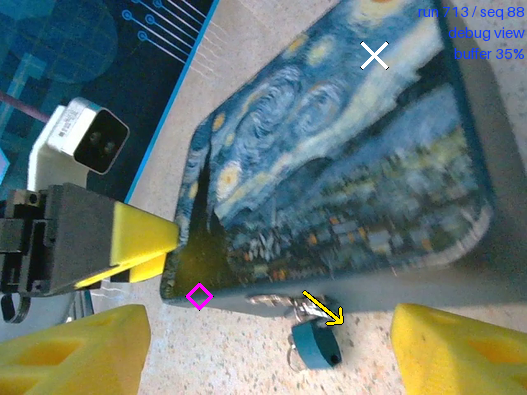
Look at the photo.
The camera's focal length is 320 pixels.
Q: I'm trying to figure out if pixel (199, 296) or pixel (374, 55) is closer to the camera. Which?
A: Pixel (374, 55).
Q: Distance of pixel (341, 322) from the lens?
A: 17.5 centimetres.
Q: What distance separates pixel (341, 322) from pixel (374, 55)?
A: 13.3 centimetres.
